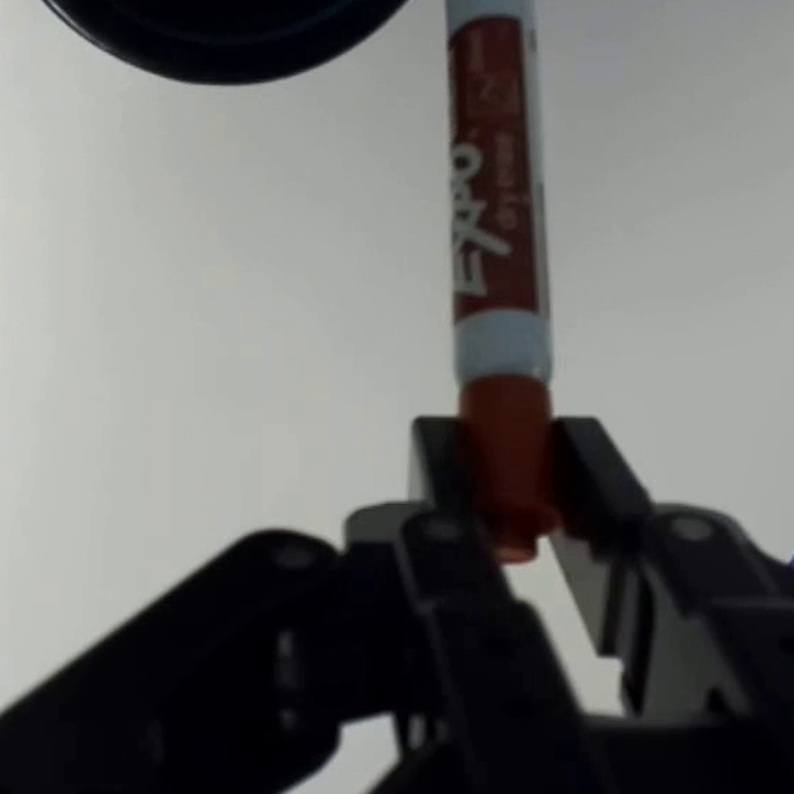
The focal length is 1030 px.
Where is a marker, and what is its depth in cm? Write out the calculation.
Location: (494, 165)
Opposite edges: (450, 259), (544, 254)
Size in pixels = √((544 − 450)² + (259 − 254)²) = 94 px
True size ≈ 1.6 cm
Depth = focal length × true size ÷ size in pixels = 1030 × 1.6 ÷ 94 = 17.5 cm
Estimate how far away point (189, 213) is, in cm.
34.2
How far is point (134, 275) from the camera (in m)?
0.35
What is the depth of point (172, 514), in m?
0.40
